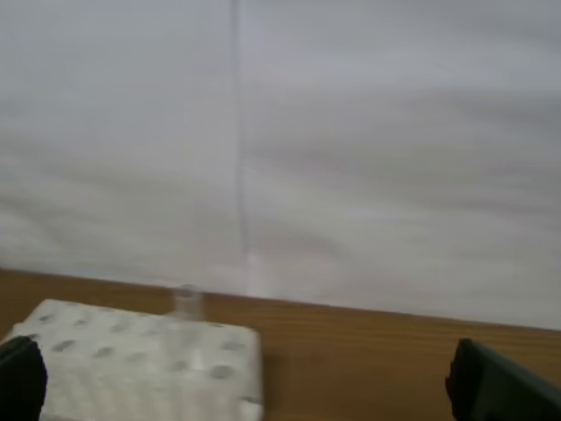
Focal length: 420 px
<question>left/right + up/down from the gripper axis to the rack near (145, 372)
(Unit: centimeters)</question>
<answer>To line the gripper up with the rack near (145, 372) in its own frame, it should move 7.0 cm to the left and 14.1 cm down.</answer>
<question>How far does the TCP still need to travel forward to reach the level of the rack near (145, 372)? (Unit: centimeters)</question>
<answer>Counting only the direction the gripper points, the rack near (145, 372) is ahead of the jaw tips by 13.0 cm.</answer>
